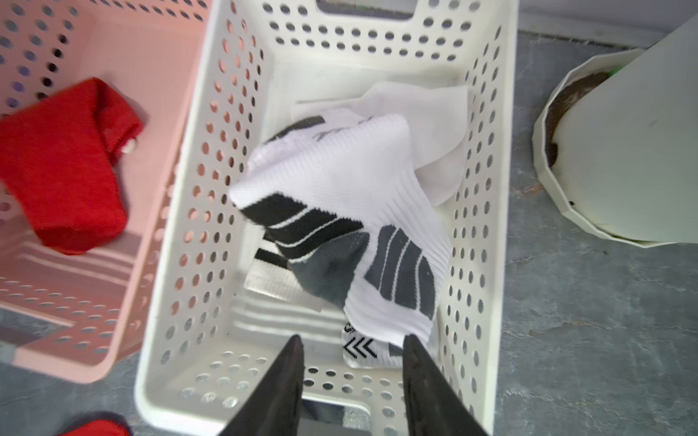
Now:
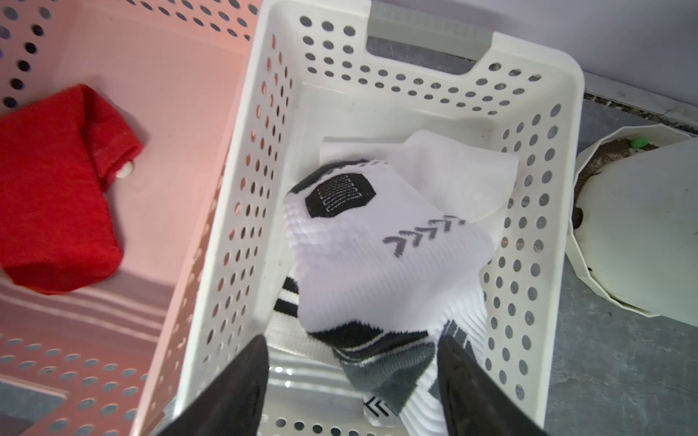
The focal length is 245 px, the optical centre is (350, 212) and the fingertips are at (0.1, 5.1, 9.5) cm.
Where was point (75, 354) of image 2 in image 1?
[87, 301]
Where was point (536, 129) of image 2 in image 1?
[485, 58]
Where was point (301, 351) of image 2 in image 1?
[279, 294]
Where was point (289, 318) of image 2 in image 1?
[268, 265]
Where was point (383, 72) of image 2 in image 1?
[339, 30]
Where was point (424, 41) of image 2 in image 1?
out of view
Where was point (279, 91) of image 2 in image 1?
[246, 56]
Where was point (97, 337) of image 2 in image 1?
[107, 290]
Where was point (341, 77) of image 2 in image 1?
[306, 44]
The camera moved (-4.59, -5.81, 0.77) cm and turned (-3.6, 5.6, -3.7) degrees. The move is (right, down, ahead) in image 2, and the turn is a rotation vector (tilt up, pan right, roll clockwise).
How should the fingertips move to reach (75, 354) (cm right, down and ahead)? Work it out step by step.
Same point in image 1: (87, 301)
Lens distortion: small
Without the rotation = (87, 301) rotated by (3.6, -5.6, 3.7) degrees = (30, 274)
Disparity in y = 274 - 354 = -80 px
Pixels from centre = 274 - 212 = 62 px
Depth = (focal length · move down - pixels from centre · move ahead) / disparity = (245 · (-5.81) - 62 · 0.77) / (-80) = (-1423.45 - 47.74) / (-80) = -1471.19 / (-80) = 18.4 cm
Right of the camera ≈ -20.7 cm
Down from the camera ≈ 10.0 cm
From the fingertips = (right, down, depth) - fingertips = (-20.7, 10.0, 18.4) - (0.1, 5.1, 9.5) = (-20.8, 4.9, 8.9) cm
Between the fingers? no
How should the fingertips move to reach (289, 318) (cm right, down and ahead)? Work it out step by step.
Same point in image 1: (268, 265)
Lens distortion: small
Without the rotation = (268, 265) rotated by (3.6, -5.6, 3.7) degrees = (239, 245)
Disparity in y = 245 - 318 = -73 px
Pixels from centre = 245 - 212 = 33 px
Depth = (focal length · move down - pixels from centre · move ahead) / disparity = (245 · (-5.81) - 33 · 0.77) / (-73) = (-1423.45 - 25.41) / (-73) = -1448.86 / (-73) = 19.8 cm
Right of the camera ≈ -5.0 cm
Down from the camera ≈ 8.1 cm
From the fingertips = (right, down, depth) - fingertips = (-5.0, 8.1, 19.8) - (0.1, 5.1, 9.5) = (-5.1, 3.0, 10.3) cm
Between the fingers? no
